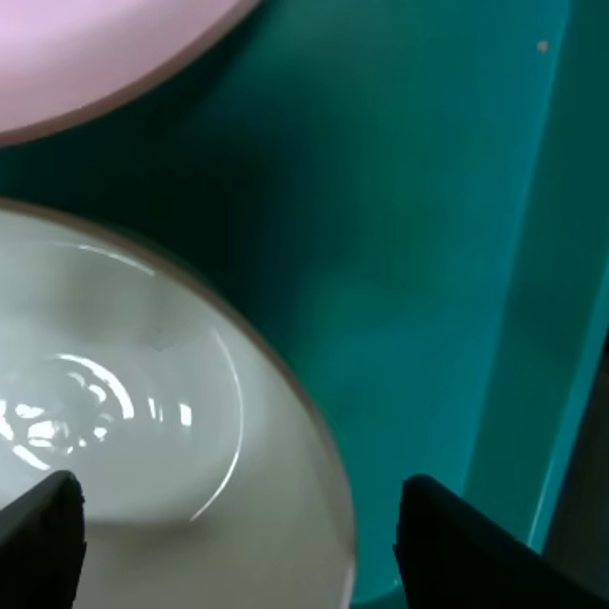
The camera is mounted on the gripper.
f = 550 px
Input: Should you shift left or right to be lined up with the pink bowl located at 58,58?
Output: Left
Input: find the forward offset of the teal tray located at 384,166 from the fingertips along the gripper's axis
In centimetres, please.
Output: ~4.8 centimetres
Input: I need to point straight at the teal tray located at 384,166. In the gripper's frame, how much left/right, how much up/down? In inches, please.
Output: 1.2 inches right / 1.9 inches up
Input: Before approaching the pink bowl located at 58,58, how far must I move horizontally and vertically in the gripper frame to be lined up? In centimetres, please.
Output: 3.4 centimetres left / 7.0 centimetres up
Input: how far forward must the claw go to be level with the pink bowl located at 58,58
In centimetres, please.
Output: ~4.1 centimetres
